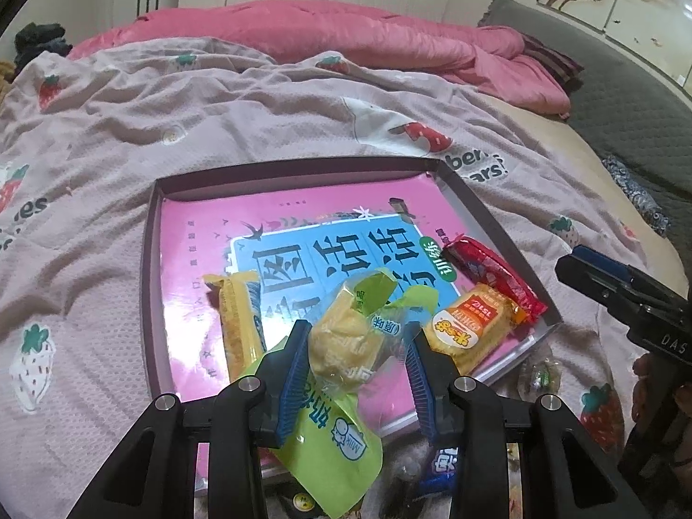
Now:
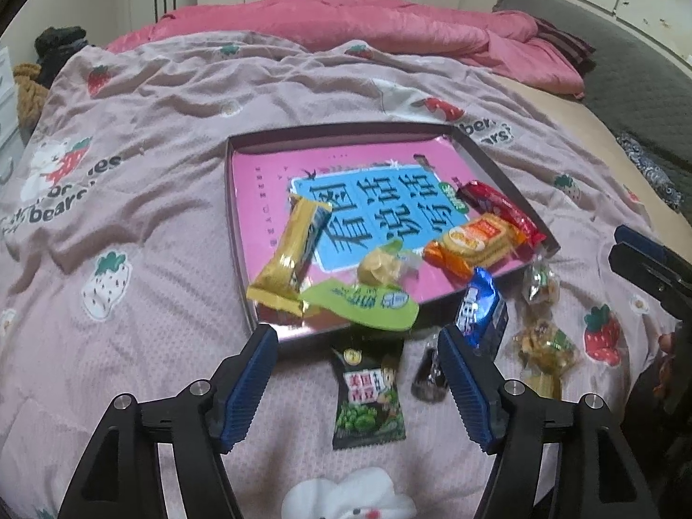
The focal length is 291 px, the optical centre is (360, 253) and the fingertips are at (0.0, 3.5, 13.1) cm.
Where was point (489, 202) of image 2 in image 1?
[482, 267]
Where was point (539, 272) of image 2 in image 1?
[542, 371]
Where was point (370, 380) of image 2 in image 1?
out of view
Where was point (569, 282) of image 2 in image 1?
[568, 359]
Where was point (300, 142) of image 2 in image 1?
[247, 184]
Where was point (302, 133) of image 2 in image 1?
[249, 173]
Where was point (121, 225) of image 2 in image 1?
[40, 295]
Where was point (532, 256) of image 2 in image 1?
[529, 331]
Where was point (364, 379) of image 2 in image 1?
out of view
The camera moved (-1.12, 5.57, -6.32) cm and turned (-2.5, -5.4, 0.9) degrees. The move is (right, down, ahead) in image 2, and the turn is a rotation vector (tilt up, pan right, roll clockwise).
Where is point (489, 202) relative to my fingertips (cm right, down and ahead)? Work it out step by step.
In image 1: (482, 267)
Lens distortion: too large to triangulate
Depth ≈ 29.1 cm
Right of the camera ≈ 14.0 cm
Down from the camera ≈ -5.5 cm
From the fingertips = (right, down, depth) − fingertips = (14.0, -5.5, 29.1) − (0.0, 3.5, 13.1) = (14.0, -9.0, 16.0) cm
If I closed now, would that point be between the fingertips? no
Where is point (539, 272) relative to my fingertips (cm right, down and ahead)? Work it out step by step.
In image 1: (542, 371)
Lens distortion: too large to triangulate
Depth ≈ 21.8 cm
Right of the camera ≈ 15.6 cm
Down from the camera ≈ 1.6 cm
From the fingertips = (right, down, depth) − fingertips = (15.6, 1.6, 21.8) − (0.0, 3.5, 13.1) = (15.6, -1.9, 8.7) cm
If I closed now, would that point be between the fingertips? no
